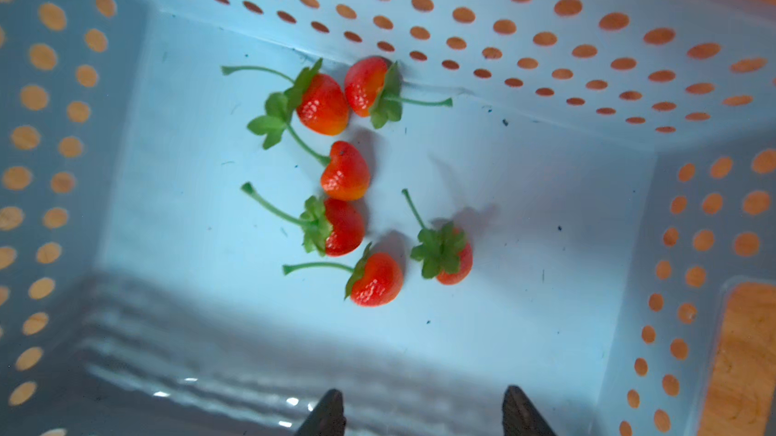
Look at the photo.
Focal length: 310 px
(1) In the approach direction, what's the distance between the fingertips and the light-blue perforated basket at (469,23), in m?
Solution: 0.069 meters
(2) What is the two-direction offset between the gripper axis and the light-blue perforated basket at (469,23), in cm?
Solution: 1.4 centimeters to the right, 10.1 centimeters up
